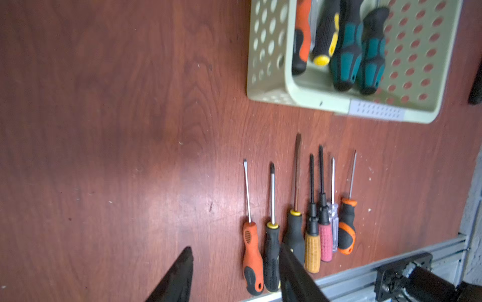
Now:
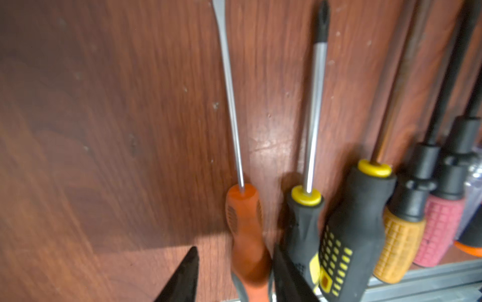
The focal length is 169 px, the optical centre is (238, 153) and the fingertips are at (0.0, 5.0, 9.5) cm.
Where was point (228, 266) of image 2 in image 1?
[239, 272]
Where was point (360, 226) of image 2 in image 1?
[294, 237]
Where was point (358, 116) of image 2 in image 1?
[287, 193]
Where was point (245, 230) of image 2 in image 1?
[253, 241]
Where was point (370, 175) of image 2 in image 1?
[294, 215]
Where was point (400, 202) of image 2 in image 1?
[309, 228]
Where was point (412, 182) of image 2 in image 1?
[310, 218]
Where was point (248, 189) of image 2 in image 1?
[251, 223]
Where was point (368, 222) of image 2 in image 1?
[296, 235]
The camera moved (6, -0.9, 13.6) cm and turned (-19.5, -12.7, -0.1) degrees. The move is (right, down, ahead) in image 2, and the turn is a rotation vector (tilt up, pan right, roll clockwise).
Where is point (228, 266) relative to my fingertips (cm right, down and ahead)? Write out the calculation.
Same point in image 1: (239, 272)
Lens distortion: small, but non-square pixels can throw off triangulation
Estimated depth ≈ 11.9 cm
Right of the camera ≈ -0.7 cm
Down from the camera ≈ 7.5 cm
Offset = (right, down, depth) - fingertips = (-0.7, 7.5, 11.9) - (0.0, 5.0, 9.5) = (-0.7, 2.5, 2.4) cm
Between the fingers? no
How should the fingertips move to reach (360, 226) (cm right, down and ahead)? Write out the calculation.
Same point in image 1: (294, 237)
Lens distortion: small, but non-square pixels can throw off triangulation
Estimated depth ≈ 8.9 cm
Right of the camera ≈ 6.5 cm
Down from the camera ≈ 3.6 cm
Offset = (right, down, depth) - fingertips = (6.5, 3.6, 8.9) - (0.0, 5.0, 9.5) = (6.5, -1.4, -0.6) cm
Between the fingers? no
